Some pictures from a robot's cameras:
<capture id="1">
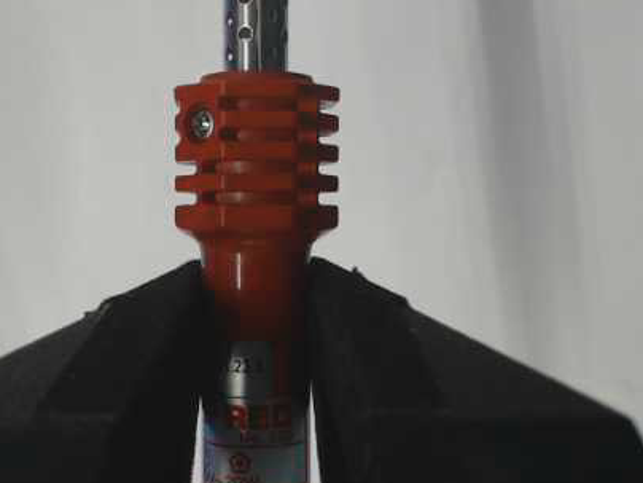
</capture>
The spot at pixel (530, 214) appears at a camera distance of 26.1 cm.
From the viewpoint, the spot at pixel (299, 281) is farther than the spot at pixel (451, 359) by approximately 5.3 cm.
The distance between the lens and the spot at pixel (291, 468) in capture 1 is 14.9 cm.
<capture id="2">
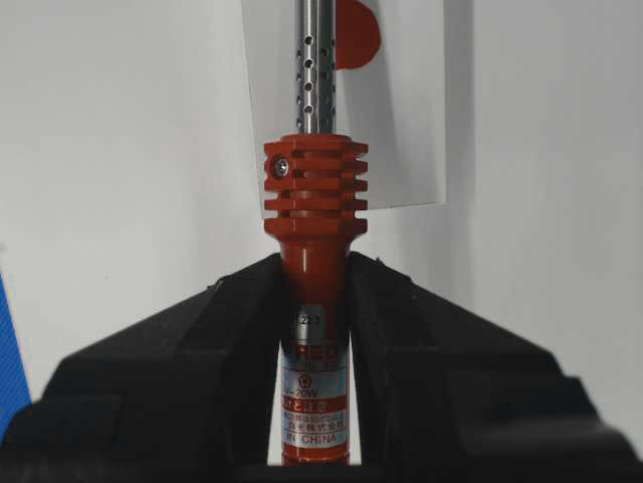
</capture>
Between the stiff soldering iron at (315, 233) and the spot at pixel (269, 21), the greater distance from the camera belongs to the spot at pixel (269, 21).
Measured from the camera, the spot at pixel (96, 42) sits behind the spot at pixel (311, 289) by 3.6 cm.
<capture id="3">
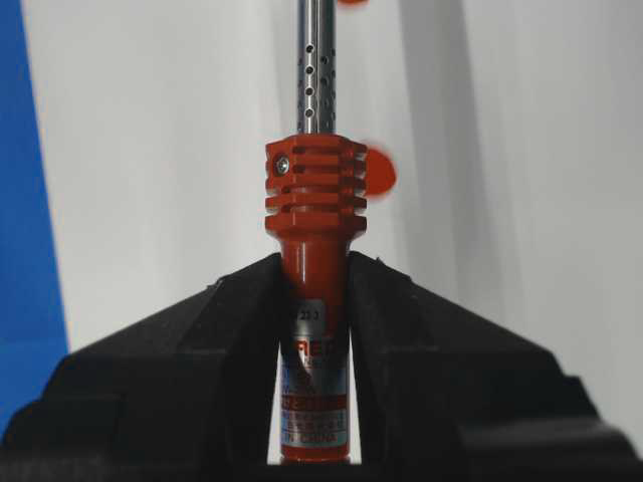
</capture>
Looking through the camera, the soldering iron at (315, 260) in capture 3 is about 14.8 cm away.
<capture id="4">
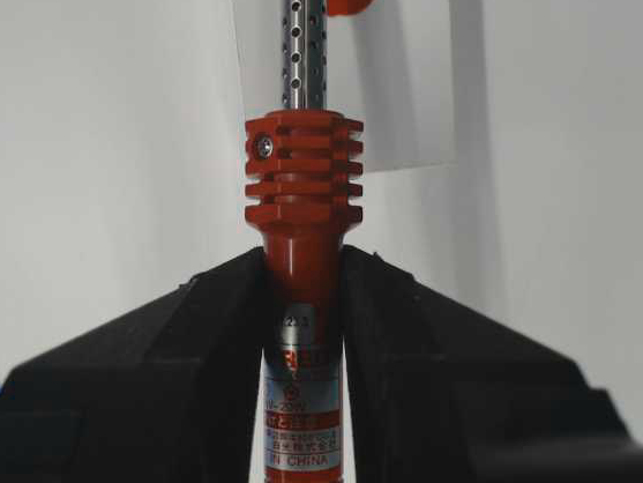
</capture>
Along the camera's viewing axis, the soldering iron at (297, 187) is 14.5 cm out.
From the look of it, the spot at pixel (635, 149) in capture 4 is 21.8 cm from the camera.
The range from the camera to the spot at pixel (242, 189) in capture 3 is 22.9 cm.
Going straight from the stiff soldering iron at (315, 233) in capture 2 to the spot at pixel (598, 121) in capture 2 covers 11.3 cm.
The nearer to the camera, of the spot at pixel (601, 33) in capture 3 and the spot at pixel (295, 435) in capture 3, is the spot at pixel (295, 435) in capture 3.
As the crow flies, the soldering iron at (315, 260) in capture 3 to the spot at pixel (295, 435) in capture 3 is 3.9 cm.
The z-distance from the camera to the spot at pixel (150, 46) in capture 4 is 19.9 cm.
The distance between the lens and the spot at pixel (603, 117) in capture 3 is 23.2 cm.
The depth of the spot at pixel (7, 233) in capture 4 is 20.7 cm.
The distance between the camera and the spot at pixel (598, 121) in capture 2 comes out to 20.4 cm.
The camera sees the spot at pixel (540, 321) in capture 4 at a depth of 22.7 cm.
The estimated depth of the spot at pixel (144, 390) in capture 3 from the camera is 7.4 cm.
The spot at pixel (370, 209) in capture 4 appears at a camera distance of 21.4 cm.
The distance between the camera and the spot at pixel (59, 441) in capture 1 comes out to 7.7 cm.
